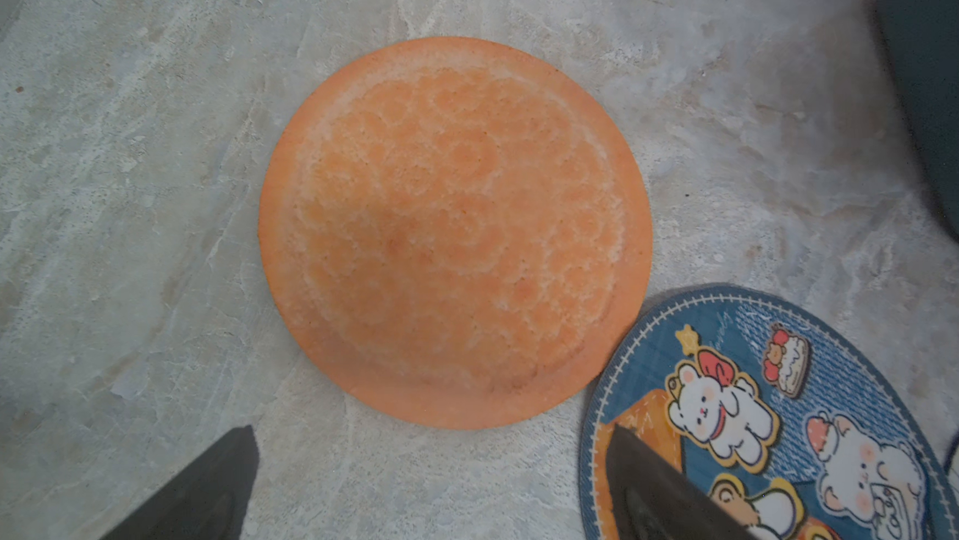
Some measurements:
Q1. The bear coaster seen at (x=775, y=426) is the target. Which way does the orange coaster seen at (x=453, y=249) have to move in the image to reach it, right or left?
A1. right

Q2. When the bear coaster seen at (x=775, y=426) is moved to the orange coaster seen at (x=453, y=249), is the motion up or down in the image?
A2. up

